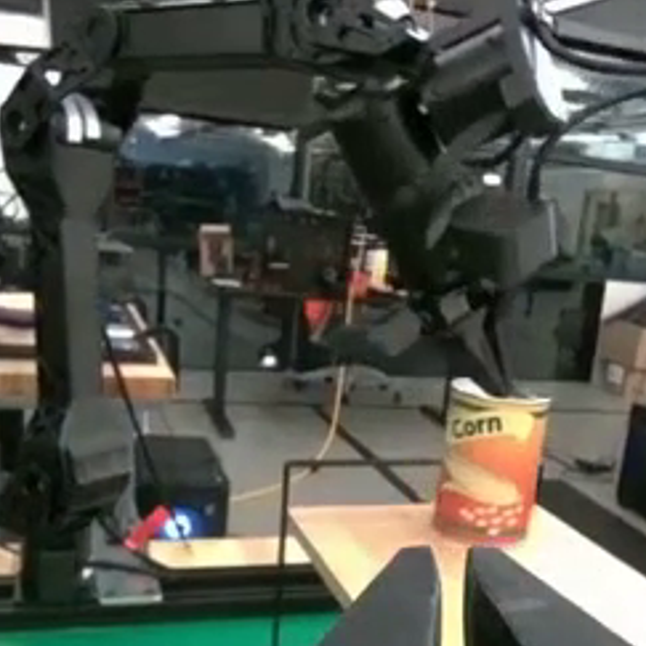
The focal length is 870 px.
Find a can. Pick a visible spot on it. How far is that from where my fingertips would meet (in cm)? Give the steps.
Where the fingertips would meet: at (465, 592), depth ≈ 10.9 cm
Can: at (498, 426), depth ≈ 56.2 cm
Forward = object depth − fingertip depth = 56.2 − 10.9 = 45.3 cm
Right of the fingertips ≈ 6.5 cm
Down from the fingertips ≈ -3.0 cm
Distance = √(forward² + right² + down²) = √(45.3² + 6.5² + (-3.0)²) = 45.9 cm
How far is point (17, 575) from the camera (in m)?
0.73
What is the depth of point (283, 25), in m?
0.52
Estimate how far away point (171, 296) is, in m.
4.50
